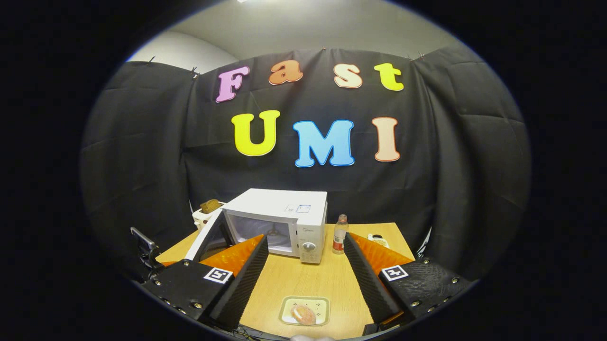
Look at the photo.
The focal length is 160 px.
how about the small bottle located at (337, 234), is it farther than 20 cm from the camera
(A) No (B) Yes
(B) Yes
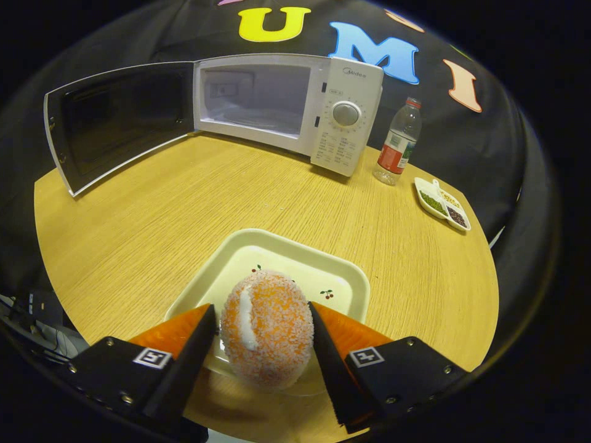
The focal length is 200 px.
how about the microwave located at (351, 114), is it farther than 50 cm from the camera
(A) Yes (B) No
(B) No
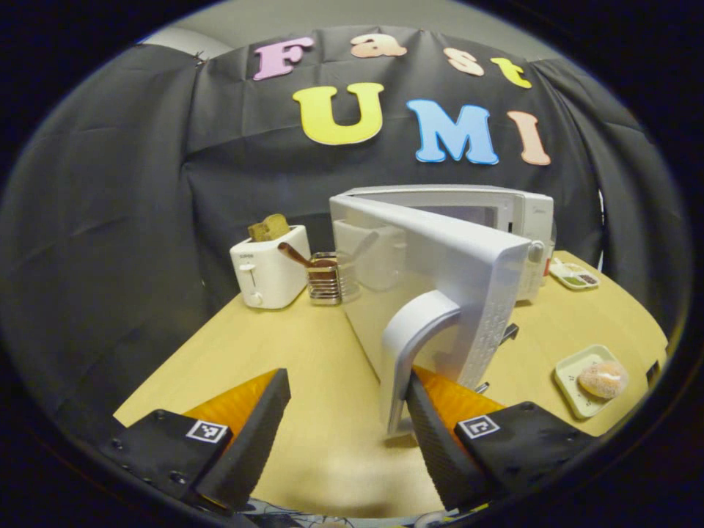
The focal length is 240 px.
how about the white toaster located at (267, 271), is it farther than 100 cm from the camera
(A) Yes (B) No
(B) No
